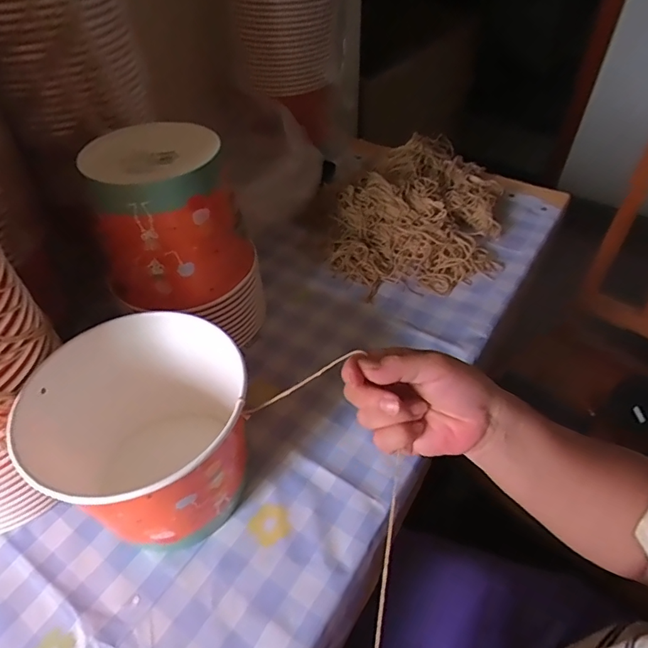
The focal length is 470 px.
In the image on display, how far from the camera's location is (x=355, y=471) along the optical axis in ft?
1.46

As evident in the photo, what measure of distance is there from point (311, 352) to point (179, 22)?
22.18 inches

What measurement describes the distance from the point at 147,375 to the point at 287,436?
0.479 ft

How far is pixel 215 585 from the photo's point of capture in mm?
379

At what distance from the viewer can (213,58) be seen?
734 mm

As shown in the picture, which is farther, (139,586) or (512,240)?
(512,240)

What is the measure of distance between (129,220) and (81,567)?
29.7cm

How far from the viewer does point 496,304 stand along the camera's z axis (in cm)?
61.0

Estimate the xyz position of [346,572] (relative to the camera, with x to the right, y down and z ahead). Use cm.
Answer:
(1.8, 20.2, 38.4)

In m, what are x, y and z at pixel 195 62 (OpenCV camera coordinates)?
(-0.205, -0.418, 0.754)

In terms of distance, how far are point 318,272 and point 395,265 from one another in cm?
10.7

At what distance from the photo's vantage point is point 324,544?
0.40m

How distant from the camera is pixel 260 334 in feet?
1.82

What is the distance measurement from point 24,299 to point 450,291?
47.1cm

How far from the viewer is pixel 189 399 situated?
0.46 m

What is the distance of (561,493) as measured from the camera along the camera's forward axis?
0.36 metres

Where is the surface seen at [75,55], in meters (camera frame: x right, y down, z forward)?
(-0.227, -0.245, 0.430)

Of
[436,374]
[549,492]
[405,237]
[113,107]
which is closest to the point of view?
[436,374]

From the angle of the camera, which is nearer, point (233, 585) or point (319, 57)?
point (233, 585)

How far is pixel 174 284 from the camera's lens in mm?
461

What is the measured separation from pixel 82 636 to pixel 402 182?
634mm

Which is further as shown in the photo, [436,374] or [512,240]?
[512,240]

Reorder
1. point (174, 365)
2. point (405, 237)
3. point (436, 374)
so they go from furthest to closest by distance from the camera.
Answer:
point (405, 237) > point (174, 365) > point (436, 374)
